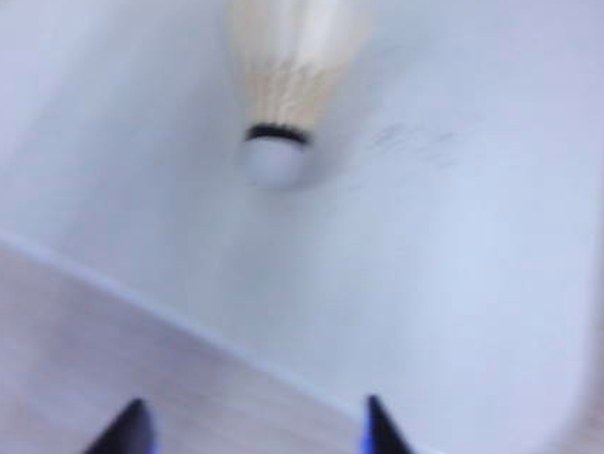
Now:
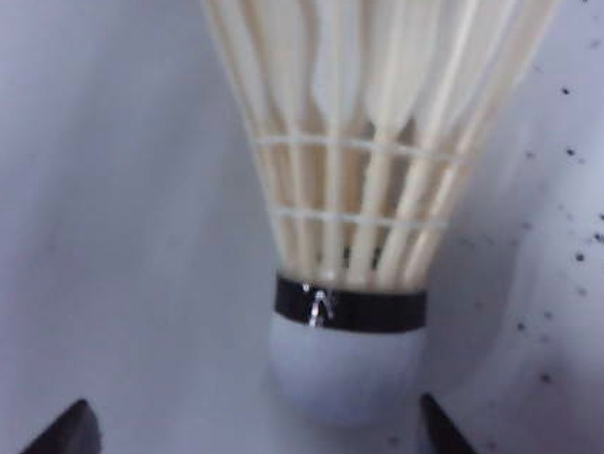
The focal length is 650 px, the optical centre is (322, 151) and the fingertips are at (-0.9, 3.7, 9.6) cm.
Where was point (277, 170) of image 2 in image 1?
[252, 83]
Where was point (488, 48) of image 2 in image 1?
[335, 46]
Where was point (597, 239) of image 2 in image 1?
[381, 139]
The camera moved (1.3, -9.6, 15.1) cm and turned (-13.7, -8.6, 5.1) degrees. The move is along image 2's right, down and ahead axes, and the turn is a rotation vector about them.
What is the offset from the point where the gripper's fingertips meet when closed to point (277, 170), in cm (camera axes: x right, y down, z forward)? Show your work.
Match in image 1: (252, 83)
Lens distortion: small
Corrected for the turn = (252, 83) rotated by (13.7, 8.6, -5.1) degrees = (336, -78)
Disparity in y = -78 - 170 = -248 px
Pixels from centre = -78 - 151 = -229 px
Depth = (focal length * move down - pixels from centre * move ahead) / disparity = (650 * (-9.6) - (-229) * 15.1) / (-248) = (-6240 - (-3457.9)) / (-248) = -2782.1 / (-248) = 11.2 cm
Right of the camera = (x - centre x) * depth / focal length = (277 - 322) * 11.2 / 650 = -0.8 cm
Down from the camera = (y - centre y) * depth / focal length = (170 - 151) * 11.2 / 650 = 0.3 cm
Offset = (right, down, depth) - fingertips = (-0.8, 0.3, 11.2) - (-0.9, 3.7, 9.6) = (0.1, -3.4, 1.6) cm
Between the fingers? no
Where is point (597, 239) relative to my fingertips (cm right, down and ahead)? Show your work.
Match in image 1: (381, 139)
Lens distortion: small
Corrected for the turn = (381, 139) rotated by (13.7, 8.6, -5.1) degrees = (477, -33)
Disparity in y = -33 - 239 = -272 px
Pixels from centre = -33 - 151 = -184 px
Depth = (focal length * move down - pixels from centre * move ahead) / disparity = (650 * (-9.6) - (-184) * 15.1) / (-272) = (-6240 - (-2778.4)) / (-272) = -3461.6 / (-272) = 12.7 cm
Right of the camera = (x - centre x) * depth / focal length = (597 - 322) * 12.7 / 650 = 5.4 cm
Down from the camera = (y - centre y) * depth / focal length = (239 - 151) * 12.7 / 650 = 1.7 cm
Offset = (right, down, depth) - fingertips = (5.4, 1.7, 12.7) - (-0.9, 3.7, 9.6) = (6.3, -2.0, 3.1) cm
Between the fingers? no
